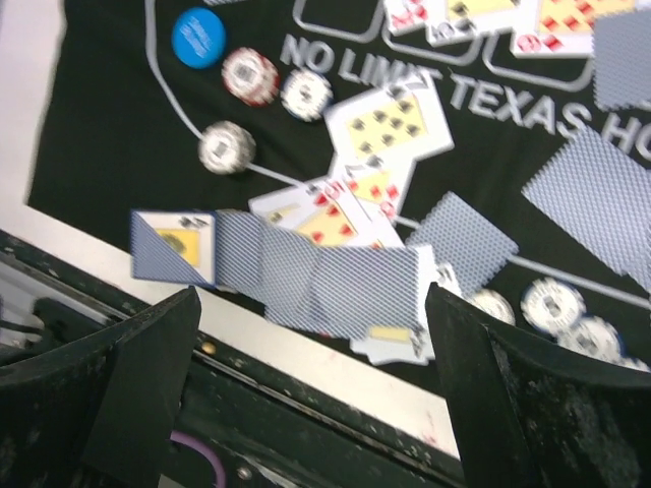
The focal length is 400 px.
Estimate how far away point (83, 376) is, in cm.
7.9
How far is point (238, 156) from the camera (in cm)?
32.9
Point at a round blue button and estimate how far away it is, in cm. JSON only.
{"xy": [197, 35], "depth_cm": 35.3}
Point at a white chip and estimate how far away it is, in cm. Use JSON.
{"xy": [552, 305], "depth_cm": 28.5}
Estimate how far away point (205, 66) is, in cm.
35.5
